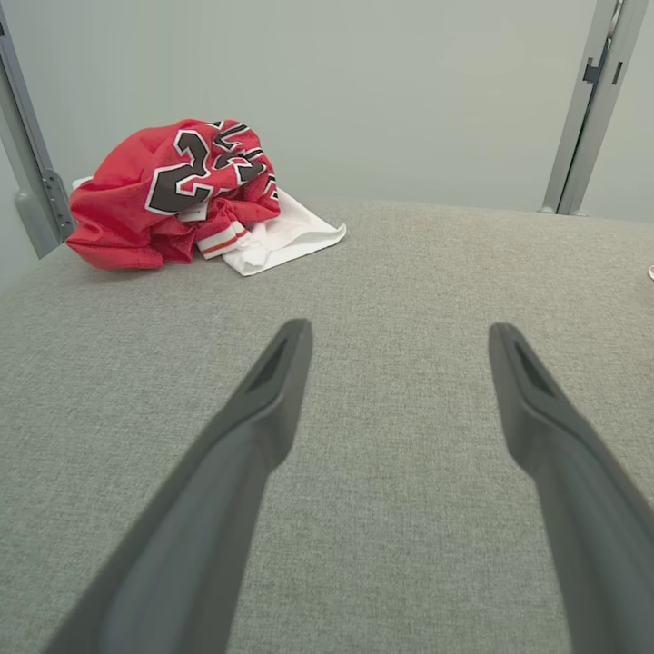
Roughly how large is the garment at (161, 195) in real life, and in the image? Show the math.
Actual size ~ 15.6 cm
Endpoints: (72, 215), (272, 172)
Size in the image = sqrt((272 - 72)**2 + (215 - 172)**2) = 205 px
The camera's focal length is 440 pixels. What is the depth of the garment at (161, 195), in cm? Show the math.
Distance from the camera = focal length * actual size / size in the image = 440 * 15.6 / 205 = 33.5 cm
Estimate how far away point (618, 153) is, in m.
0.80
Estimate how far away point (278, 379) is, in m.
0.08
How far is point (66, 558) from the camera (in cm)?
19.0
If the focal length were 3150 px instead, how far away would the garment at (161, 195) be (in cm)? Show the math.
Distance from the camera = focal length * actual size / size in the image = 3150 * 15.6 / 205 = 239.7 cm
